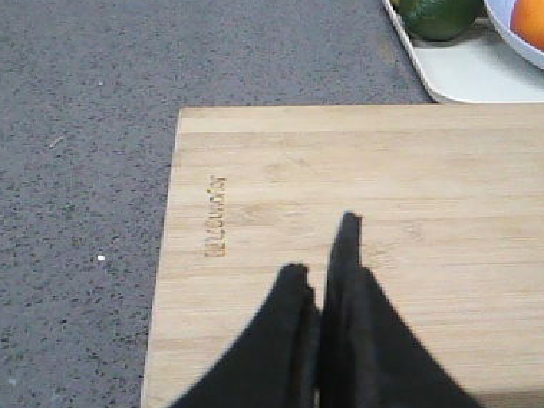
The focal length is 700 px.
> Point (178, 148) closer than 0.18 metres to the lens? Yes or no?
No
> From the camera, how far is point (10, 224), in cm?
Approximately 39.5 centimetres
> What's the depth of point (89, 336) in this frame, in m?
Approximately 0.328 metres
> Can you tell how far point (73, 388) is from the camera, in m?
Approximately 0.306 metres
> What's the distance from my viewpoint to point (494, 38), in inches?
Approximately 24.2 inches
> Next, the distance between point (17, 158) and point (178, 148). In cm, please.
Approximately 10.2 centimetres
